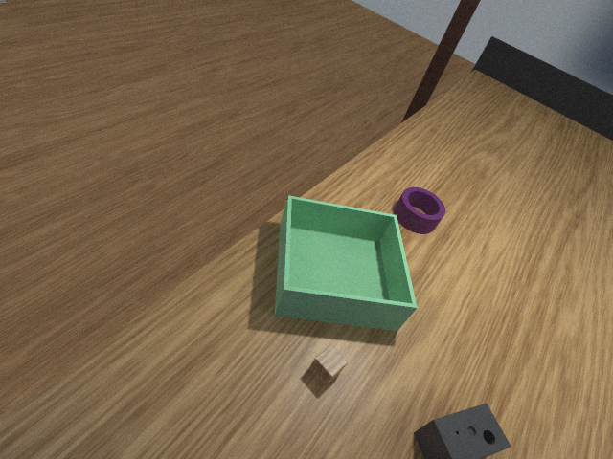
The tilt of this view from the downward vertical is 45°.
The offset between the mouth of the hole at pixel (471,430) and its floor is 0.4 cm.
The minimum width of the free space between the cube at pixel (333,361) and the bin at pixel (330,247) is 5.9 cm.
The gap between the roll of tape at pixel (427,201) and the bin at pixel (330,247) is 8.1 cm.
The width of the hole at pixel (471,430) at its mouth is 1.2 cm.
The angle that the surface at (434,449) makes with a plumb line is 0°.
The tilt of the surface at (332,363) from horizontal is 0°.
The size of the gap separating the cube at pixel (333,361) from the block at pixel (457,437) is 13.5 cm.
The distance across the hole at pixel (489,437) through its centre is 1.8 cm.
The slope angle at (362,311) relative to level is 90°.
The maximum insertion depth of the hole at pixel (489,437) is 1.6 cm.
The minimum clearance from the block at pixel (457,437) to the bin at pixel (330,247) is 15.8 cm.
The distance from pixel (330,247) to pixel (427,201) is 29.0 cm.
